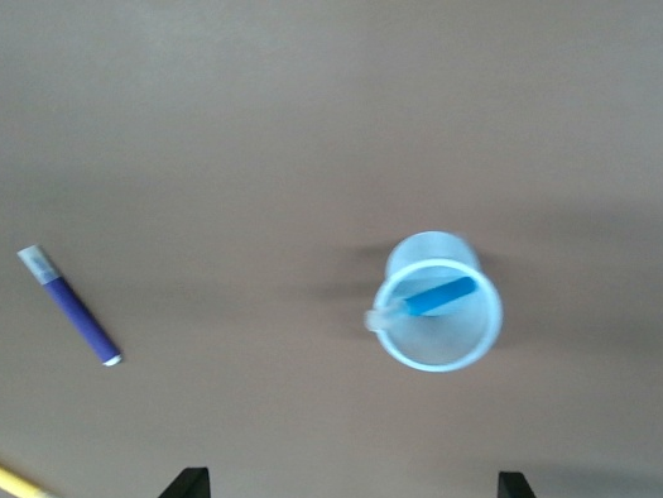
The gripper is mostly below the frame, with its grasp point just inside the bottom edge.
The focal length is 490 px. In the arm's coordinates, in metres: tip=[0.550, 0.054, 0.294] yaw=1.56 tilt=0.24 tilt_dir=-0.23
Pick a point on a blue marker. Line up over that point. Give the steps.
Blue marker: pixel (32, 255)
Going straight down, the gripper lands at: (387, 289)
Gap right in the picture ≈ -0.333 m
Gap up in the picture ≈ 0.004 m
Picture right, in the arm's axes = (cos(yaw), sin(yaw)) = (cos(1.56), sin(1.56)) = (0.011, 1.000)
Picture up, in the arm's axes = (-sin(yaw), cos(yaw)) = (-1.000, 0.011)
Move = gap right × picture right + gap up × picture up = -0.333 × (0.011, 1.000) + 0.004 × (-1.000, 0.011) = (-0.008, -0.333) m
New position = tip + move = (0.550, 0.054) + (-0.008, -0.333) = (0.542, -0.279) m
Length of the move = √((-0.008)² + (-0.333)²) = 0.333 m
Already lined up (within 0.02 m)? 0.333 ≥ 0.02, so no
